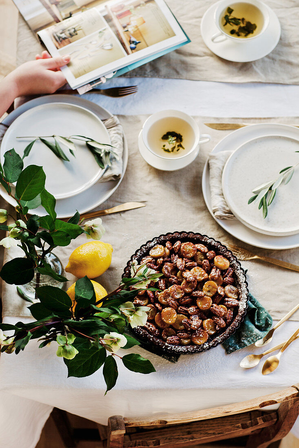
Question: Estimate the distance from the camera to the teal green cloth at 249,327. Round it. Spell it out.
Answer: one hundred five centimetres

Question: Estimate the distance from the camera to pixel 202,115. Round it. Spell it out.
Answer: one hundred twenty-two centimetres

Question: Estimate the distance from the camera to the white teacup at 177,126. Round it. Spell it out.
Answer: one hundred sixteen centimetres

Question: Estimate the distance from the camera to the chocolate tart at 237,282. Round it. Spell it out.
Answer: one hundred two centimetres

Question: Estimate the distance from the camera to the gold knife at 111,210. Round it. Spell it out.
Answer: one hundred fifteen centimetres

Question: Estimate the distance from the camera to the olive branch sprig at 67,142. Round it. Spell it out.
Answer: one hundred thirteen centimetres

